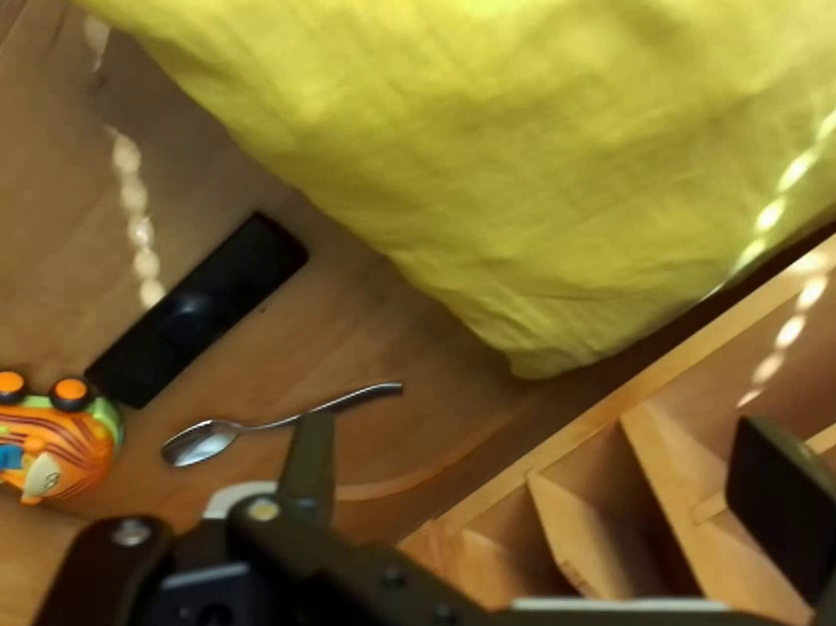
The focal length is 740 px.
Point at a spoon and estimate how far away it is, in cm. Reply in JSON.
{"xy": [204, 440], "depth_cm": 61.4}
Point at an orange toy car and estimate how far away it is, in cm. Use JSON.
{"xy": [30, 442], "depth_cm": 53.0}
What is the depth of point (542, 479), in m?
0.462
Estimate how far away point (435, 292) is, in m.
0.465
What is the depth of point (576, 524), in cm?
45.5
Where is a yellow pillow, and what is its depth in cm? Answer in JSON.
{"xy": [573, 149], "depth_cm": 36.3}
